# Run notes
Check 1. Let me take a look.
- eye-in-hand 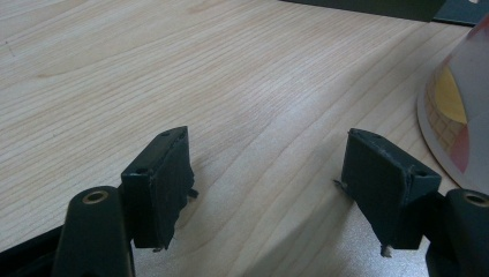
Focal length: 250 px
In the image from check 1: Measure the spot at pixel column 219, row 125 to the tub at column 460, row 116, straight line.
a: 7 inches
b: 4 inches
b
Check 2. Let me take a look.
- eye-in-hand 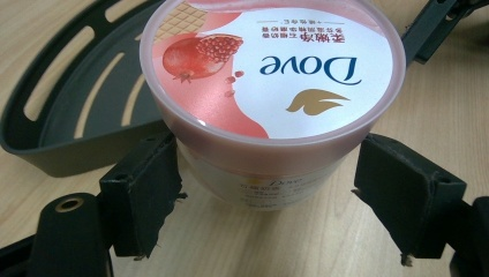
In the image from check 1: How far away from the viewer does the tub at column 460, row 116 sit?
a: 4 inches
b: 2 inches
a
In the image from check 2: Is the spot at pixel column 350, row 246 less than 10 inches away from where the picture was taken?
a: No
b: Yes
b
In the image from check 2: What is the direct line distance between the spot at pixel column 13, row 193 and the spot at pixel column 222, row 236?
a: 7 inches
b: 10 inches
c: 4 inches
a
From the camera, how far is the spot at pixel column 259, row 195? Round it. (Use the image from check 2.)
4 inches.
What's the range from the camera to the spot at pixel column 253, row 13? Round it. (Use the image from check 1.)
6 inches.
